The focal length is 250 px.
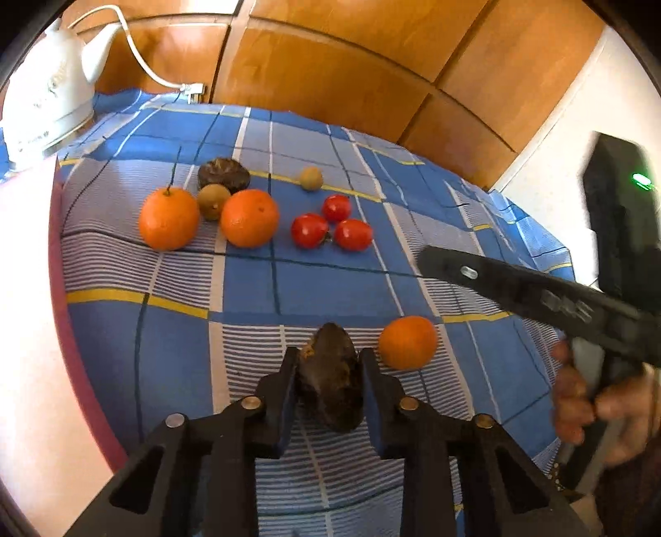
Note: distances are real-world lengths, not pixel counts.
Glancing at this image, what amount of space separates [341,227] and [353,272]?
37mm

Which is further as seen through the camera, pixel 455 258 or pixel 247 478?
pixel 455 258

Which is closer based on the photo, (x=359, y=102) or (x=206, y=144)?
(x=206, y=144)

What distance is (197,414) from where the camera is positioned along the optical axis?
9.6 centimetres

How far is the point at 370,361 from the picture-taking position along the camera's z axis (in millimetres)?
104

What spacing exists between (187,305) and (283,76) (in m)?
0.407

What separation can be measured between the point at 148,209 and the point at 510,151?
32.05 inches

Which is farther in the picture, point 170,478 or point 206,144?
point 206,144

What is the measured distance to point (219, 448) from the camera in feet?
0.180

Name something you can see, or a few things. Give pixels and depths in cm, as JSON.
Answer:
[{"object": "dark brown wrinkled fruit", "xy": [330, 376], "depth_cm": 10.2}, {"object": "lone orange", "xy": [408, 342], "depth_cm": 14.1}, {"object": "blue checked cloth", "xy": [288, 290], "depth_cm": 16.2}]

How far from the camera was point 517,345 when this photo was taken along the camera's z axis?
0.227 meters

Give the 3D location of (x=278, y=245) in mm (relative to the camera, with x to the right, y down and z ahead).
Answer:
(-36, -31, 181)

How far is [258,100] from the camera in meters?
0.339

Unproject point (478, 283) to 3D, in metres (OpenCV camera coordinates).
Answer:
(0.077, -0.002, 0.115)

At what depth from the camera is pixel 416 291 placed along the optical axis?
8.43 inches

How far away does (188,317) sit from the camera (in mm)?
122

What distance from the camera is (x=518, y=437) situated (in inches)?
5.99

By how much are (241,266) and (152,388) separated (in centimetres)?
9.4
